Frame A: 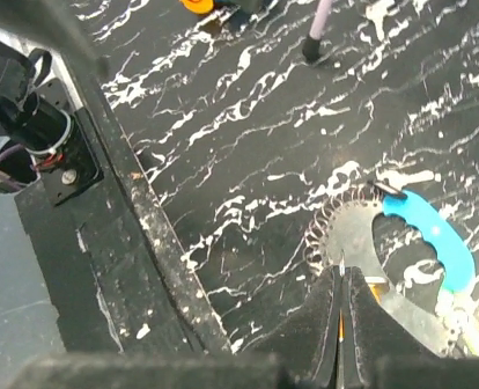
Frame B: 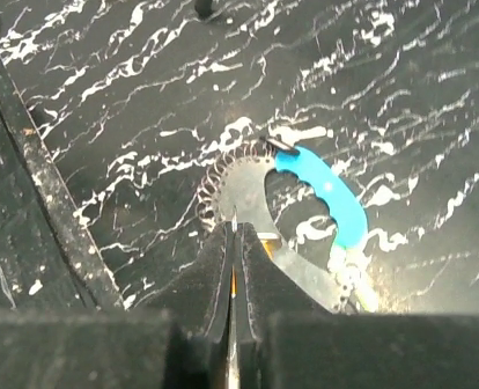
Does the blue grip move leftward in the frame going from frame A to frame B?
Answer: yes
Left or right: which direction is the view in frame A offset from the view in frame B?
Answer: left
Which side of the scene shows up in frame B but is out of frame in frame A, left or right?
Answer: right
